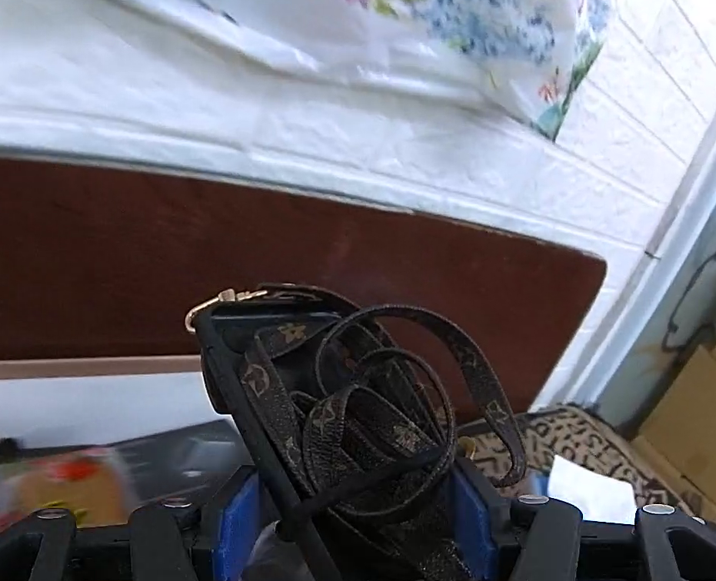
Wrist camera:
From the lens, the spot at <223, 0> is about 27.5 cm away.
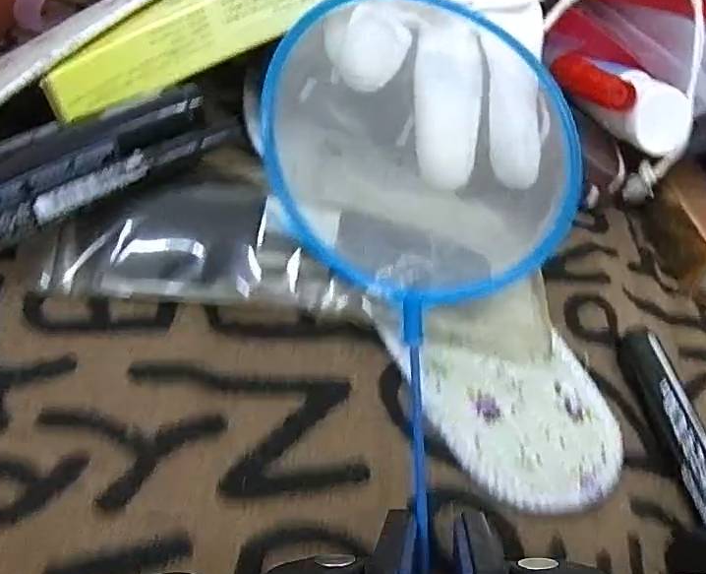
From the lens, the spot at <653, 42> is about 30.7 cm away.
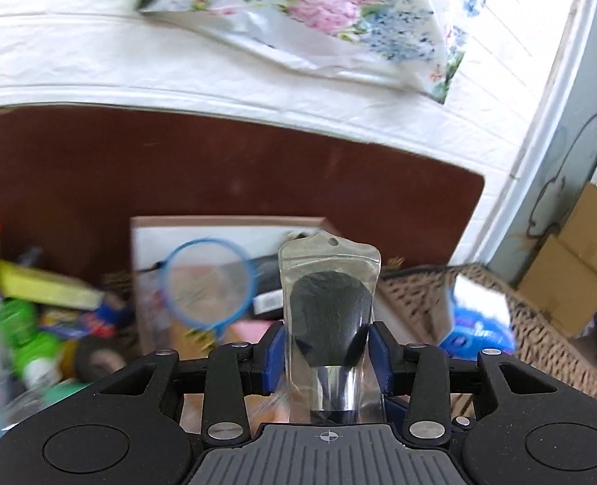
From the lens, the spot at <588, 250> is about 98.7 cm away.
